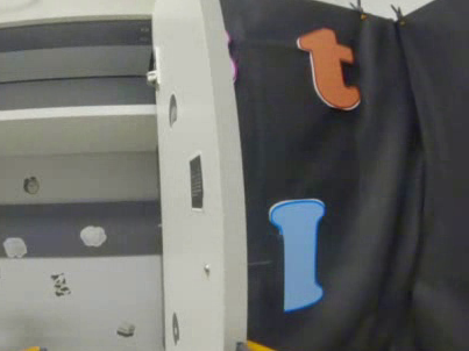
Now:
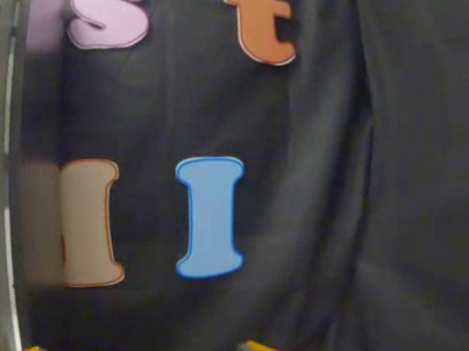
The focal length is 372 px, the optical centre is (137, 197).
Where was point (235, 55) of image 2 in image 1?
[312, 100]
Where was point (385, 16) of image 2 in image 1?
[430, 58]
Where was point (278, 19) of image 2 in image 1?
[344, 64]
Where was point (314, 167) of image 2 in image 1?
[381, 204]
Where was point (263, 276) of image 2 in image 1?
[339, 305]
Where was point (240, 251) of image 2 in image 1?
[321, 284]
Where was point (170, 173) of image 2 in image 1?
[264, 216]
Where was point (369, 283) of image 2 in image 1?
[426, 303]
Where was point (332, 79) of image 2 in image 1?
[390, 121]
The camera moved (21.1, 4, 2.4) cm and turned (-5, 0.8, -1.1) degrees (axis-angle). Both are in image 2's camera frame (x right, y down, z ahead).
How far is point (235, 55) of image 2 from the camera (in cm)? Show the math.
In image 1: (312, 100)
Lens distortion: too large to triangulate
Depth ≈ 81.3 cm
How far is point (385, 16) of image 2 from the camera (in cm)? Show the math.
In image 1: (430, 58)
Lens distortion: too large to triangulate
Depth ≈ 73.7 cm
